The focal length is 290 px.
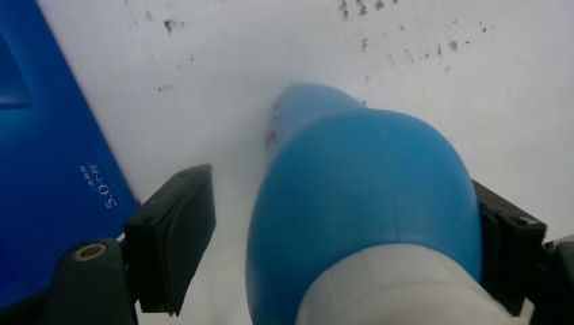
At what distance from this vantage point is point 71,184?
17.0 cm

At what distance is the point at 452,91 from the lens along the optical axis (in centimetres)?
21.3

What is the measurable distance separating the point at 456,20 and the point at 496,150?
103 mm

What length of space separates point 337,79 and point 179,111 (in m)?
0.115

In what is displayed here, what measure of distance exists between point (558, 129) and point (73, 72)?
0.357 metres

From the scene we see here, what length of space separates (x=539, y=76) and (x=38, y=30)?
0.339 m

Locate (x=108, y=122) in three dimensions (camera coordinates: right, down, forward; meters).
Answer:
(-0.128, -0.029, 0.210)

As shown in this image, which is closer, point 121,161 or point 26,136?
point 26,136

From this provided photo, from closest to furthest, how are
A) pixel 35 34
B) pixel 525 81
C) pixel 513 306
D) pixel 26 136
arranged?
pixel 513 306 → pixel 26 136 → pixel 35 34 → pixel 525 81

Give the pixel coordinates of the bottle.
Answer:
(366, 197)

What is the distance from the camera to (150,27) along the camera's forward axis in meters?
0.195

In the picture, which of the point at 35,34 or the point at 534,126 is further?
the point at 534,126

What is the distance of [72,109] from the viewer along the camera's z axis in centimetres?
18.8

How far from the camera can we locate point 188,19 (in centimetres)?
19.4

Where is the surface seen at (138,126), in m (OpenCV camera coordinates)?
(-0.107, -0.026, 0.212)

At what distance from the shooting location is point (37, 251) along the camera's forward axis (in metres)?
0.139

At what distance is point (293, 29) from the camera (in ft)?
0.651

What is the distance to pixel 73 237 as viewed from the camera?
0.528 ft
